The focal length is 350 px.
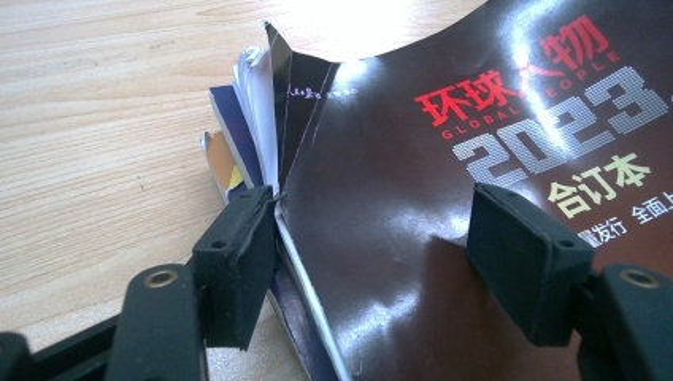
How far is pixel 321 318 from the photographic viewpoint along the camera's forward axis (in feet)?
0.309

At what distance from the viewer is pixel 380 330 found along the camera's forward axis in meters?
0.082

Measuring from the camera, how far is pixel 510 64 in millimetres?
146

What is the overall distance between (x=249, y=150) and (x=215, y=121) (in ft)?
0.272

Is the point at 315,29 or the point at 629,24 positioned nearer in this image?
the point at 629,24

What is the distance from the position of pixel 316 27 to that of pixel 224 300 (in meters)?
0.204

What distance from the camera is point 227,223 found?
7.6 cm

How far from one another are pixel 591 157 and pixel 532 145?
21mm

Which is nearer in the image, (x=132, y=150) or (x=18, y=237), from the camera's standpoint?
(x=18, y=237)

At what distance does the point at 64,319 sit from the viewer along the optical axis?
4.63 inches

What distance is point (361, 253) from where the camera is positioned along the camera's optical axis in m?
0.091

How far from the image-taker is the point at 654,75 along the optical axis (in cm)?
13.9

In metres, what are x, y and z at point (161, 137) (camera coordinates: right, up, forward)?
(-0.084, 0.026, 0.164)

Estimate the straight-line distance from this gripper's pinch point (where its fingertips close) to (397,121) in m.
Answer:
0.034

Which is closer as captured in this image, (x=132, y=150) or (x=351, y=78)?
(x=351, y=78)

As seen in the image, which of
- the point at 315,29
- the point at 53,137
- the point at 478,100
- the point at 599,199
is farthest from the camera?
the point at 315,29

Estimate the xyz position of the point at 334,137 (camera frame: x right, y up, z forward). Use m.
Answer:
(-0.001, 0.017, 0.109)

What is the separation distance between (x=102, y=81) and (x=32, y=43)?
53mm

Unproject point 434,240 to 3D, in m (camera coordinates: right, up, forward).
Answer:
(0.027, -0.014, 0.096)

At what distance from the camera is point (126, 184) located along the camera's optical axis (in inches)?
5.84

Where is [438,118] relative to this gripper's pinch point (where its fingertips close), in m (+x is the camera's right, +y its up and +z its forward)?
(0.030, 0.036, 0.021)

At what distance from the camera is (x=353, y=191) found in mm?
99

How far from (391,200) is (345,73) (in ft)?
0.181

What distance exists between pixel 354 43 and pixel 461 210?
6.19 inches

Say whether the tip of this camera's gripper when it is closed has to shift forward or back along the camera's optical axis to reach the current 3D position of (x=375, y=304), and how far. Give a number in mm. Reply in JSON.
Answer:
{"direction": "back", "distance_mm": 28}

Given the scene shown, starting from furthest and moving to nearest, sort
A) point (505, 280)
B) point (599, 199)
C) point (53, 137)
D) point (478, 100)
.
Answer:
point (53, 137), point (478, 100), point (599, 199), point (505, 280)

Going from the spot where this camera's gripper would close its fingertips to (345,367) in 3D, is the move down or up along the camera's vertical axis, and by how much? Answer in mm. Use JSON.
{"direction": "down", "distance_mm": 38}
